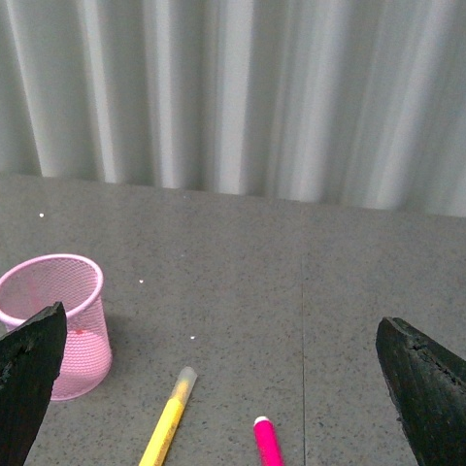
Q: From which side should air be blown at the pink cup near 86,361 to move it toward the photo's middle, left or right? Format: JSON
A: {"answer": "left"}
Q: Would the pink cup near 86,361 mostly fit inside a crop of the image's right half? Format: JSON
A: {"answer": "no"}
